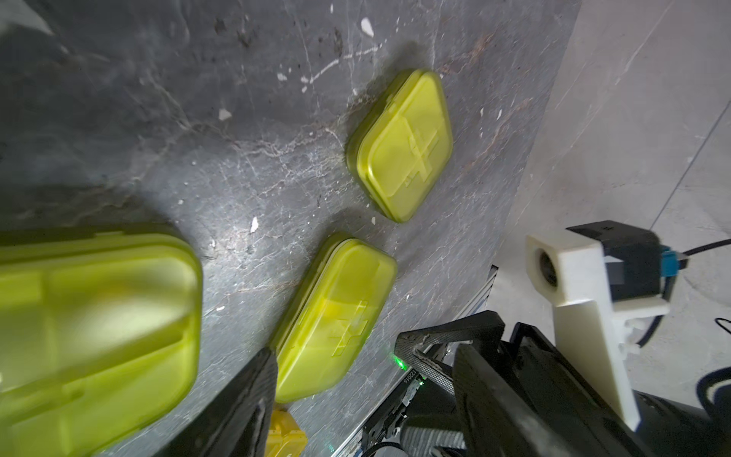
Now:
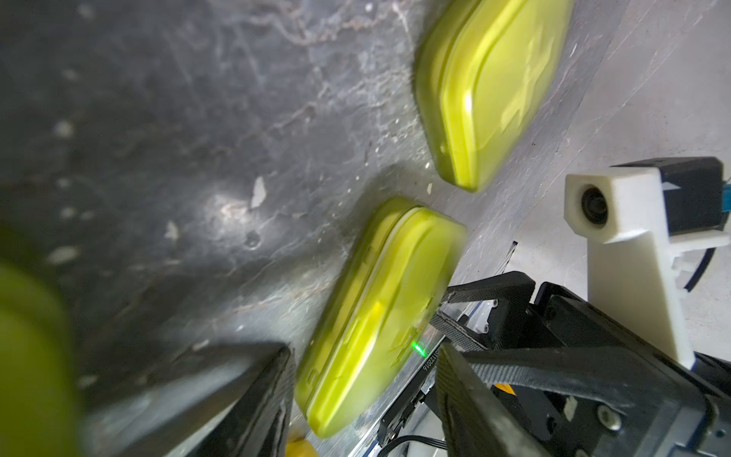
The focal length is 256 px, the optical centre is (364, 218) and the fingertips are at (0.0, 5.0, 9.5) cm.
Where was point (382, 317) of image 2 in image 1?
[323, 309]
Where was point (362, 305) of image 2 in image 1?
[311, 298]
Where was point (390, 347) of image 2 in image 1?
[332, 334]
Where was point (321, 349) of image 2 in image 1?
[285, 327]
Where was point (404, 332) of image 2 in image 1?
[345, 326]
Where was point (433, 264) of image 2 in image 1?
[361, 277]
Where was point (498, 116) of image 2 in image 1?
[399, 177]
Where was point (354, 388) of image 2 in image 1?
[302, 360]
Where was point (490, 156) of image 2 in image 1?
[404, 199]
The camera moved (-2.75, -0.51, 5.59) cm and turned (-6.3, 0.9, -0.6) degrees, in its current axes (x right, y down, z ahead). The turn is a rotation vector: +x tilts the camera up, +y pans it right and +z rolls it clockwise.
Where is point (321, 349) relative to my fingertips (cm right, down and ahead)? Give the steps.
Same point in image 1: (285, 327)
Lens distortion: small
Without the rotation = (285, 327) rotated by (6.3, -0.9, 0.6) degrees = (283, 295)
Parallax in y = 295 - 349 = -54 px
Pixels from centre = 295 - 218 = 77 px
Depth = (focal length · move down - pixels from centre · move ahead) / parallax = (256 · (-0.51) - 77 · 5.59) / (-54) = (-130.56 - 430.43) / (-54) = -560.99 / (-54) = 10.4 cm
Right of the camera ≈ -1.7 cm
Down from the camera ≈ 5.0 cm
From the fingertips = (right, down, depth) - fingertips = (-1.7, 5.0, 10.4) - (0.0, 5.0, 9.5) = (-1.7, 0.0, 0.9) cm
Between the fingers? maybe
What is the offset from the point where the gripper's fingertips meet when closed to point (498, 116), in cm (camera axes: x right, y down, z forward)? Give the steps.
Same point in image 1: (399, 177)
Lens distortion: small
Without the rotation = (399, 177) rotated by (6.3, -0.9, 0.6) degrees = (396, 148)
Parallax in x = 396 - 498 = -102 px
Pixels from centre = 396 - 364 = 32 px
Depth = (focal length · move right - pixels from centre · move ahead) / parallax = (256 · (-2.75) - 32 · 5.59) / (-102) = (-704 - 178.88) / (-102) = -882.88 / (-102) = 8.7 cm
Right of the camera ≈ 4.5 cm
Down from the camera ≈ -3.2 cm
From the fingertips = (right, down, depth) - fingertips = (4.5, -3.2, 8.7) - (0.0, 5.0, 9.5) = (4.5, -8.2, -0.8) cm
Between the fingers? no
